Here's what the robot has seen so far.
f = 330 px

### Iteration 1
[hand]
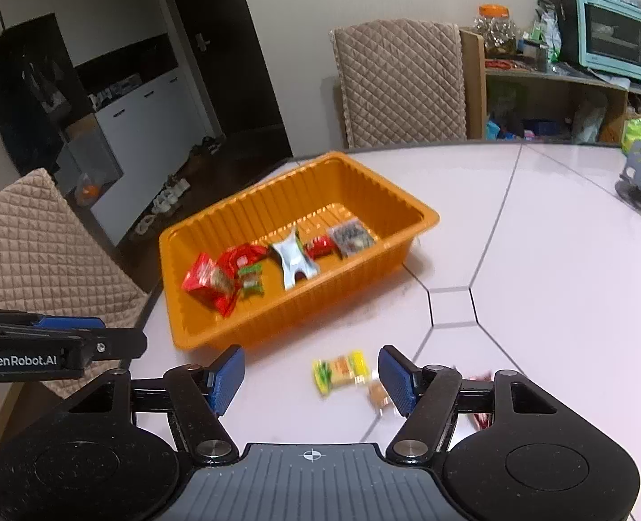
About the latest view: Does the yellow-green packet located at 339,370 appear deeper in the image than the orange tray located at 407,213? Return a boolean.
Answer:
false
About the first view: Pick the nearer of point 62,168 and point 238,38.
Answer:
point 62,168

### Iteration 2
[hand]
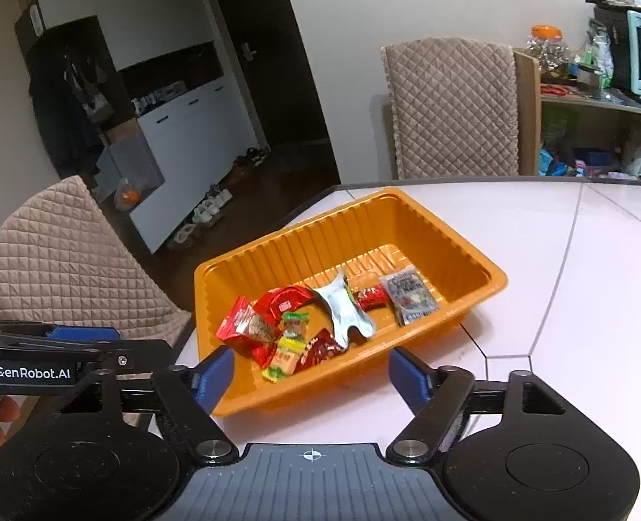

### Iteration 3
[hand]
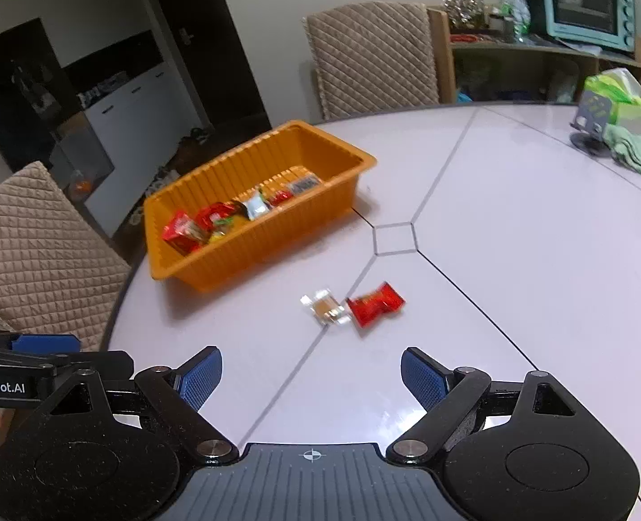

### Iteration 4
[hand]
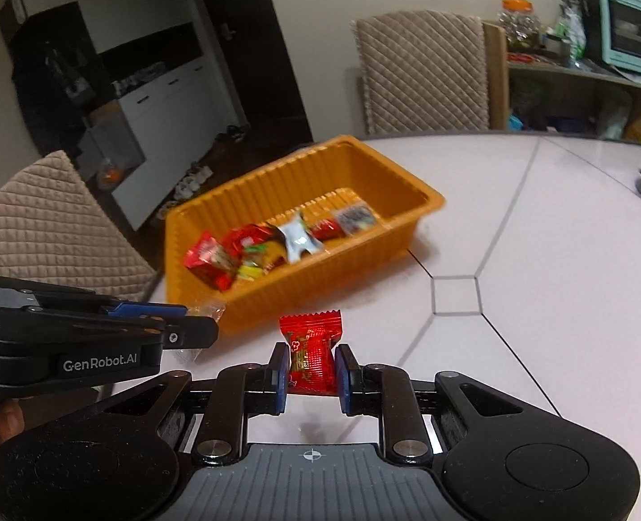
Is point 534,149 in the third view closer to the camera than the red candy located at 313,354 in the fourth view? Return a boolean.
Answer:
false
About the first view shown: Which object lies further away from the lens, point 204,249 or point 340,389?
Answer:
point 204,249
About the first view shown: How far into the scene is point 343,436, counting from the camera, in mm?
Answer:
245 mm
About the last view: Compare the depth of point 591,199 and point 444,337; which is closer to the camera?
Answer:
point 444,337
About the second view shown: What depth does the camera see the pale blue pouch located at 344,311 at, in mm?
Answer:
333 mm
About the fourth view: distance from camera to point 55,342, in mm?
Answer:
80 mm
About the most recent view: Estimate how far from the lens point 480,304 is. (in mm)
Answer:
285 mm
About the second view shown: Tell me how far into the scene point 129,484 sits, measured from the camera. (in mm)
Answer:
40 mm
